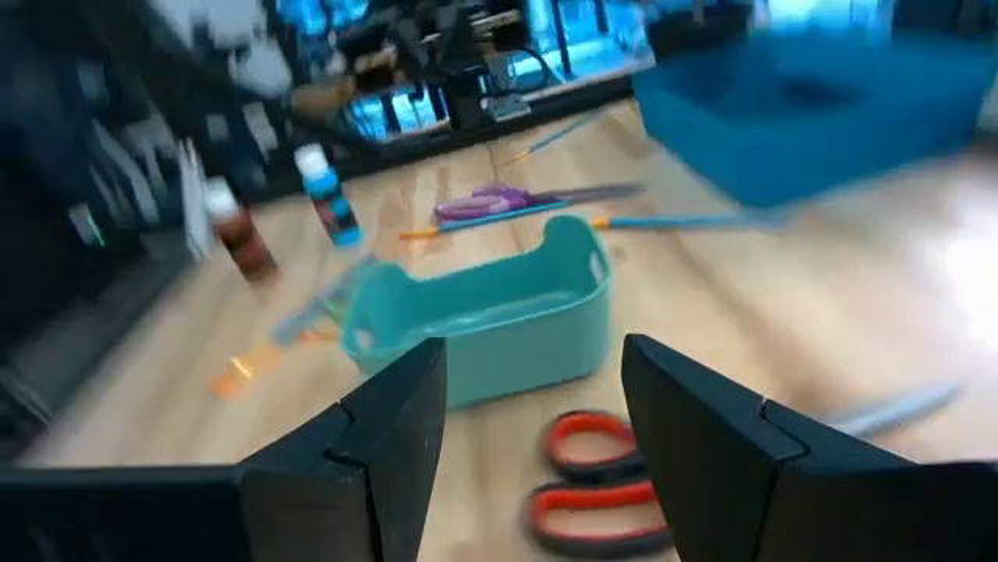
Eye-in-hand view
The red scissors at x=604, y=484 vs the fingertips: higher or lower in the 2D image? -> lower
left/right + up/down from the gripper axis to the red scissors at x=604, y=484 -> 0.037 metres to the right and 0.109 metres down
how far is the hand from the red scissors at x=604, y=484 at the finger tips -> approximately 0.140 metres
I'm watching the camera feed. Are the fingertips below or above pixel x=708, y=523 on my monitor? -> above
